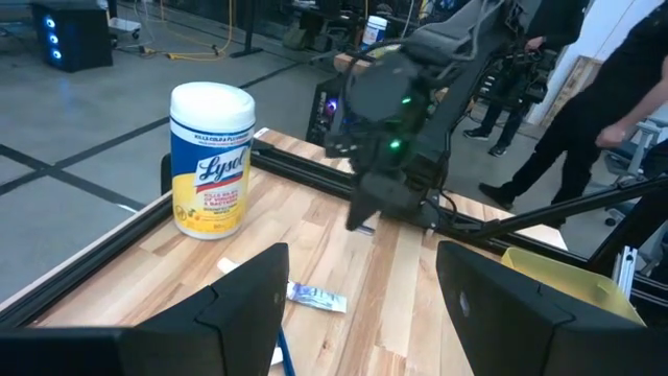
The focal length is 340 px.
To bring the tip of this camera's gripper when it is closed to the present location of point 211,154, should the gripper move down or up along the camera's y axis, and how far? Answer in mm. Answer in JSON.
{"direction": "up", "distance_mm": 67}

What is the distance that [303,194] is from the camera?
679 millimetres

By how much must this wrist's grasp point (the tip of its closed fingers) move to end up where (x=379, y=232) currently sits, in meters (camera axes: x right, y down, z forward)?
(0.070, 0.057, 0.522)

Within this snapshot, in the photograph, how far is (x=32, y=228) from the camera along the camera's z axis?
152.0 centimetres

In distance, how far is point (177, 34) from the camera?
4.636 meters

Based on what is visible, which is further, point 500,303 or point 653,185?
point 653,185

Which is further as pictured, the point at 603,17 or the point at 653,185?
the point at 603,17

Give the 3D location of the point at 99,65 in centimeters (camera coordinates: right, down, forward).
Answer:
(-226.4, -120.6, 320.3)

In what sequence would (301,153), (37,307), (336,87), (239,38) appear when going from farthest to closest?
(239,38) > (336,87) > (301,153) > (37,307)

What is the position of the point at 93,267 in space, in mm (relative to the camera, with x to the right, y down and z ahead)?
(-308, 97, 424)

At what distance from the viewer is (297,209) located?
0.635m

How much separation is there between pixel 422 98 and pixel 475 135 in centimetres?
351.6

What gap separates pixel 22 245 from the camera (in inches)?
56.32

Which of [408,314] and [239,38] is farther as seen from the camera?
[239,38]

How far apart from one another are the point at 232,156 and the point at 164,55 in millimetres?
4234

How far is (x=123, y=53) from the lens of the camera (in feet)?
12.100

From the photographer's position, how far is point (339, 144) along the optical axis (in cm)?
42.3

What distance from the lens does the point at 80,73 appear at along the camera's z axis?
300.7cm

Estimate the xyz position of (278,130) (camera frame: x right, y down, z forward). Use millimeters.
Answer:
(-503, -531, 2936)

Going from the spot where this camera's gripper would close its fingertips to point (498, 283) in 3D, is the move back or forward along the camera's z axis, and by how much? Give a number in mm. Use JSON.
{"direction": "back", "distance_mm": 35}

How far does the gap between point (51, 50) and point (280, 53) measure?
9.381 feet

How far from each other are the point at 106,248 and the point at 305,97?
3522mm

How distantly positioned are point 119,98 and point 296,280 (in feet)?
9.842

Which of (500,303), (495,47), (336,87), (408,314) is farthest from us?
(336,87)

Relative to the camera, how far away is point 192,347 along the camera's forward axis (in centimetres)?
4.8

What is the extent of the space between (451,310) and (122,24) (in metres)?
4.945

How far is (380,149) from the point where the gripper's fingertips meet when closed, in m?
0.313
